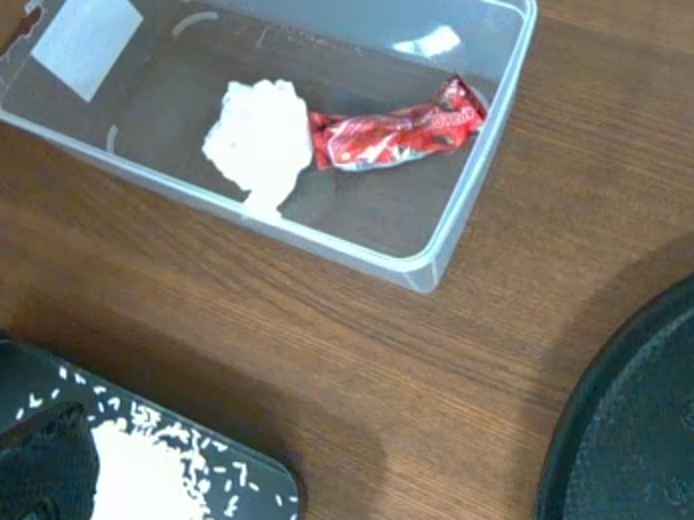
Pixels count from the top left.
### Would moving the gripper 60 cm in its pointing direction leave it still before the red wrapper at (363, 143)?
no

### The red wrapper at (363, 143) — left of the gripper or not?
yes

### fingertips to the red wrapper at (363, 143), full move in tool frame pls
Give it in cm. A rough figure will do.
left by 4 cm, down by 8 cm, forward by 34 cm

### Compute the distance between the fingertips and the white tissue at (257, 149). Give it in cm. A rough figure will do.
37 cm

